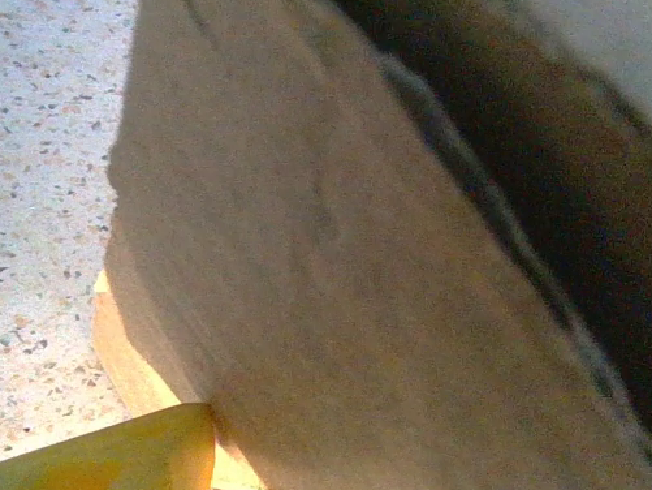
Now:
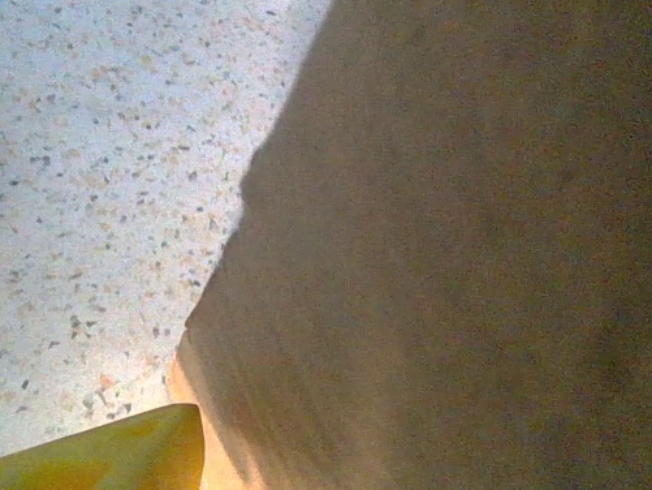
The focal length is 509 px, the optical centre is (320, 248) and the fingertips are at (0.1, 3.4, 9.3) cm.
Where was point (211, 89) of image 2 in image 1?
[111, 37]
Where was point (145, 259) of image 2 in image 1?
[52, 207]
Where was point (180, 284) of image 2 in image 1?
[89, 229]
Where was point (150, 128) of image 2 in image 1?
[49, 77]
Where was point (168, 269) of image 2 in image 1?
[76, 215]
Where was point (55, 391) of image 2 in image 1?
out of view
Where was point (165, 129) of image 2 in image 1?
[66, 78]
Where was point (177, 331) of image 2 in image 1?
[87, 273]
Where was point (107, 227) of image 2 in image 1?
[11, 176]
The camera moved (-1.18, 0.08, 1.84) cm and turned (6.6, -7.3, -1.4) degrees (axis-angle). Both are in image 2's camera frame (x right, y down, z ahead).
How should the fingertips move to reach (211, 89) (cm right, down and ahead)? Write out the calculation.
Match in image 1: (111, 37)
Lens distortion: small, but the parallax is too slight for a reliable depth
Depth: about 19.6 cm
Right of the camera = (x - centre x) * depth / focal length = (211 - 320) * 19.6 / 509 = -4.2 cm
Down from the camera = (y - centre y) * depth / focal length = (89 - 248) * 19.6 / 509 = -6.1 cm
Offset = (right, down, depth) - fingertips = (-4.2, -6.1, 19.6) - (0.1, 3.4, 9.3) = (-4.3, -9.5, 10.3) cm
Between the fingers? no
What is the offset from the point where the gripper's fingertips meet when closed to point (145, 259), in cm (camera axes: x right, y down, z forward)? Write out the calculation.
Match in image 1: (52, 207)
Lens distortion: small, but the parallax is too slight for a reliable depth
Depth: about 16.0 cm
Right of the camera = (x - centre x) * depth / focal length = (145 - 320) * 16.0 / 509 = -5.5 cm
Down from the camera = (y - centre y) * depth / focal length = (259 - 248) * 16.0 / 509 = 0.3 cm
Offset = (right, down, depth) - fingertips = (-5.5, 0.3, 16.0) - (0.1, 3.4, 9.3) = (-5.6, -3.1, 6.7) cm
Between the fingers? no
